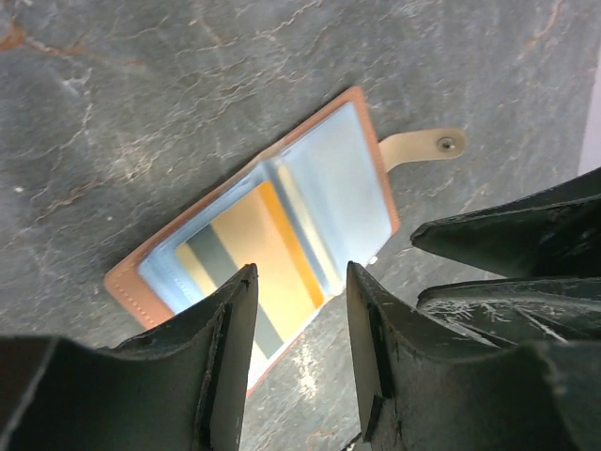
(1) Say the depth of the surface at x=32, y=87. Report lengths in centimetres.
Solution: 11.6
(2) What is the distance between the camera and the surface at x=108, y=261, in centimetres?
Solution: 14.3
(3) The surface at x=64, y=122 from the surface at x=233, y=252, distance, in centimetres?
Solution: 8.1
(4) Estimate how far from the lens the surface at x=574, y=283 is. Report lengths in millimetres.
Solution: 131
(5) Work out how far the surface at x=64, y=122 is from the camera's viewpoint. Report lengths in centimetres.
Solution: 12.3
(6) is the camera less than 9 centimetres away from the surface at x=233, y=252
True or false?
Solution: false
